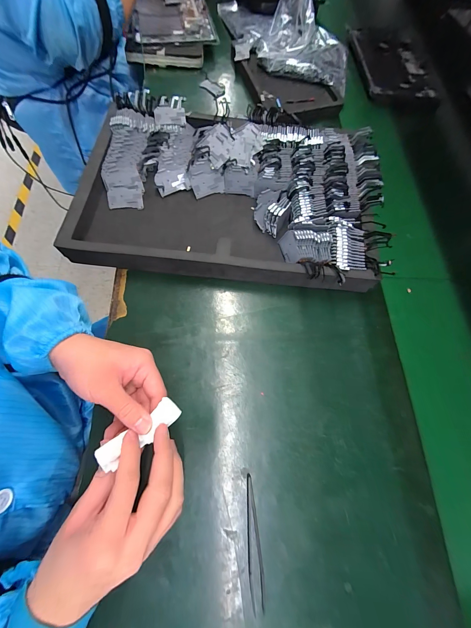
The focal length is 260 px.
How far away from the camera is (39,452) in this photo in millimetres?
269

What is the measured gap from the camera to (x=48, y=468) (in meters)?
0.279

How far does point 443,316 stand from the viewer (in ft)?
1.269

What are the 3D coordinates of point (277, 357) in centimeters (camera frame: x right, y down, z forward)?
(5.4, 5.7, 33.4)

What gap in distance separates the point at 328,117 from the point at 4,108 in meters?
0.820

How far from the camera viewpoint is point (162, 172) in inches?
15.21

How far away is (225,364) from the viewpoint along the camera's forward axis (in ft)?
1.071

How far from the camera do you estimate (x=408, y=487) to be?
290mm

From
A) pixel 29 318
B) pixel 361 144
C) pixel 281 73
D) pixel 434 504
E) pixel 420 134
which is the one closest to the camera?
pixel 29 318

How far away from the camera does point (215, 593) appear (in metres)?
0.247

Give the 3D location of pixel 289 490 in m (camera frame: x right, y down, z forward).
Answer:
(0.060, 0.196, 0.284)

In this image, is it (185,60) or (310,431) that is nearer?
(310,431)

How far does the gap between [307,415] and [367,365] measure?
0.107 m

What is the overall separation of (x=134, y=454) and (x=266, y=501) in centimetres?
15.6

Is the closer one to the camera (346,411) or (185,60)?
(346,411)

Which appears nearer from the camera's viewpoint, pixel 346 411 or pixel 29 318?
pixel 29 318

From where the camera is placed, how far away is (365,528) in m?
0.277

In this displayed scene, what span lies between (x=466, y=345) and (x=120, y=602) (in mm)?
525

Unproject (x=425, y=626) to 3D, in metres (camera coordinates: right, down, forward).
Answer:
(0.184, 0.303, 0.247)

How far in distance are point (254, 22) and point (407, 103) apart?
0.382 metres

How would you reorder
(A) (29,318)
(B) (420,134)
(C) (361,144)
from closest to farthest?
(A) (29,318), (C) (361,144), (B) (420,134)

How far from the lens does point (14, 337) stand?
0.229m

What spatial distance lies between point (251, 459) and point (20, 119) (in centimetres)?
91.9
